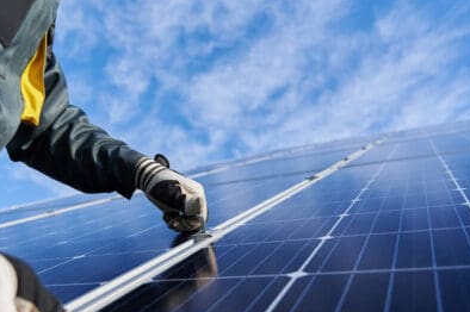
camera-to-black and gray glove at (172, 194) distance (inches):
35.0
